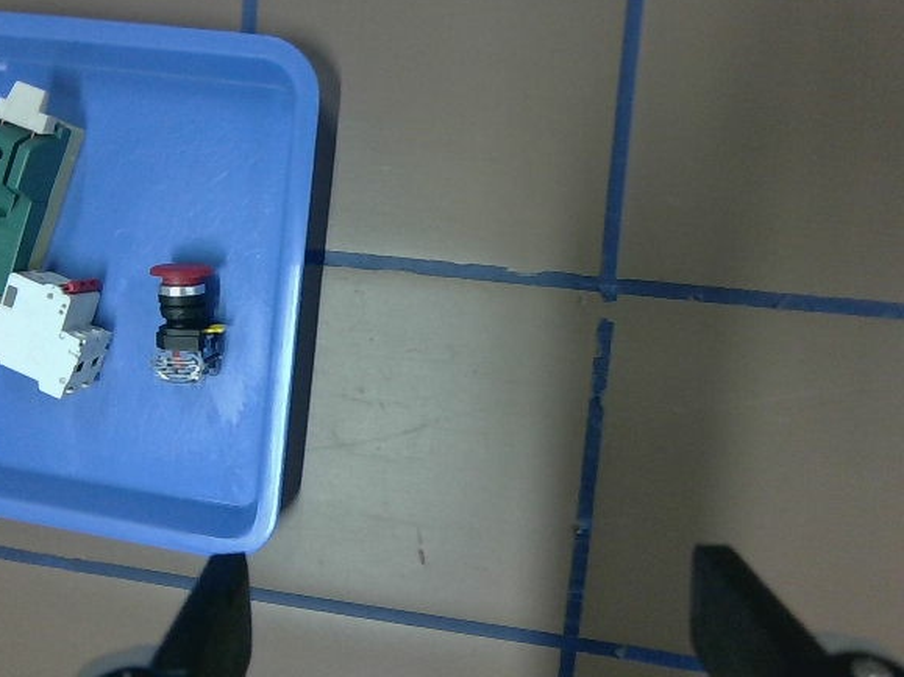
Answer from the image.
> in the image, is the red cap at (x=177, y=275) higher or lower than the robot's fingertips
higher
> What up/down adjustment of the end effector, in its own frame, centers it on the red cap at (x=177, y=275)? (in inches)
1.7 up
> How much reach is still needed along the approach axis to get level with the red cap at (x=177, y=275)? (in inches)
11.9
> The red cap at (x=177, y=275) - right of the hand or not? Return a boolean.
false
